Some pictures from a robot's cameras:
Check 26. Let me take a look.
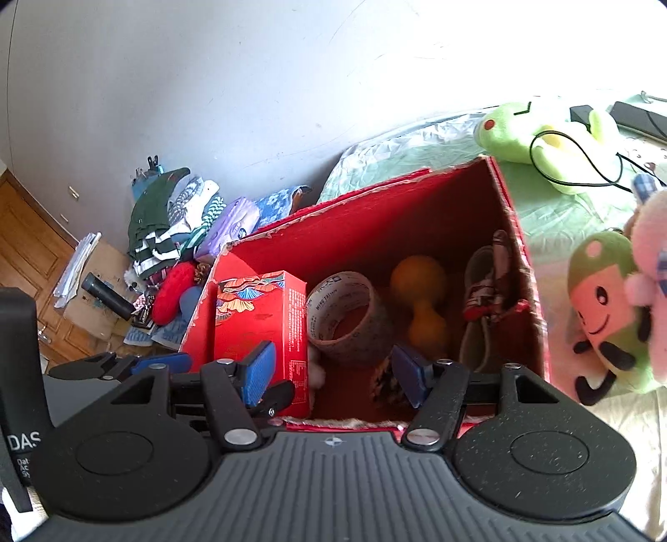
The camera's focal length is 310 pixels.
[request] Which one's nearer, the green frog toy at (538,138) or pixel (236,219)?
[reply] the green frog toy at (538,138)
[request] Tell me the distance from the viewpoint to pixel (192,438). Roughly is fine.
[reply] 0.05 m
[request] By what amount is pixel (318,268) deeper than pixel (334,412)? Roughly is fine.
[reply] 0.07 m
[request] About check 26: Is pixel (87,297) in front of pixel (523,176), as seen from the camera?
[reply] no
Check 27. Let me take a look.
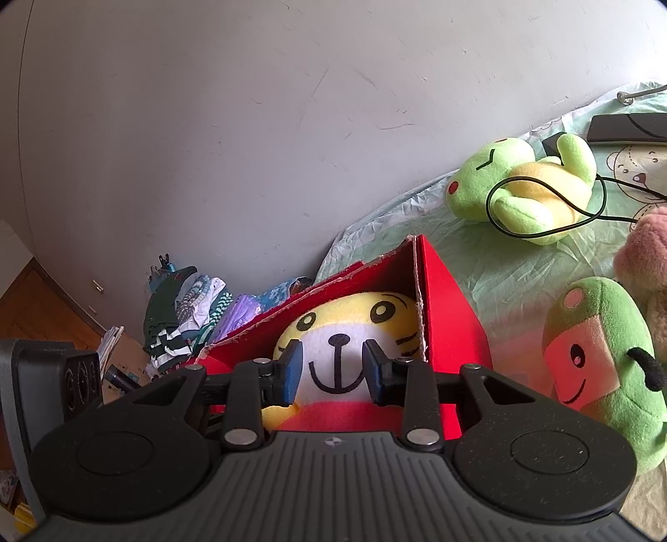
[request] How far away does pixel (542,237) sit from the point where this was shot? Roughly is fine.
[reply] 0.24 m
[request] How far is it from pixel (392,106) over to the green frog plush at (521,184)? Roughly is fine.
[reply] 0.31 m
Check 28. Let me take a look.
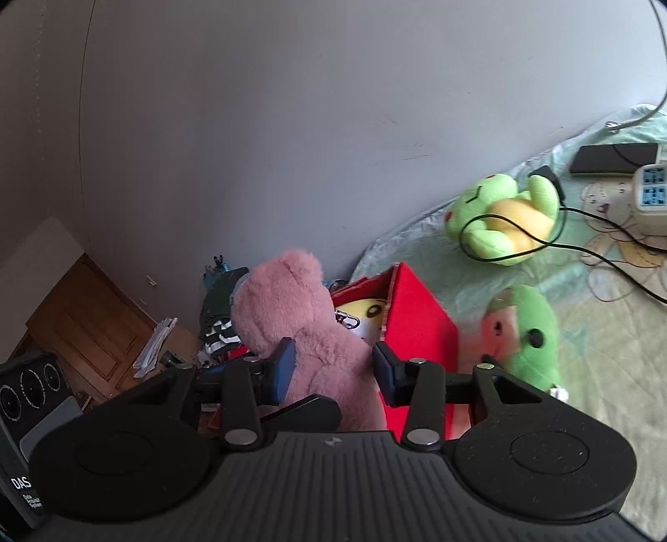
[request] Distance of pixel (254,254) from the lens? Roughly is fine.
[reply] 1.06 m
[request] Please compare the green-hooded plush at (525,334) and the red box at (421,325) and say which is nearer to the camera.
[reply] the green-hooded plush
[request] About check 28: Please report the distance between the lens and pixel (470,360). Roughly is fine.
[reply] 0.32 m
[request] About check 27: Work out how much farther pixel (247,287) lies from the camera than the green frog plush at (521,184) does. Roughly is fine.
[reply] 0.68 m
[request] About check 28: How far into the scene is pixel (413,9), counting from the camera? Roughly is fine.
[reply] 0.39 m
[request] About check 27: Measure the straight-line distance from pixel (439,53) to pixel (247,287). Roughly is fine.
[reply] 0.80 m
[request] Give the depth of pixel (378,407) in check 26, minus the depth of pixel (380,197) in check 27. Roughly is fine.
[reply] -0.35 m
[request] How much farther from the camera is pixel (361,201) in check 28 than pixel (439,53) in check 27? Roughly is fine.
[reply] 0.35 m
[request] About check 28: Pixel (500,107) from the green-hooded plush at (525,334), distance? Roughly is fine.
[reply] 0.45 m
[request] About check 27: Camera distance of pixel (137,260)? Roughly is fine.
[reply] 1.05 m
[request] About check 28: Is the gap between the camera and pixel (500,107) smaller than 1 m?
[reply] yes
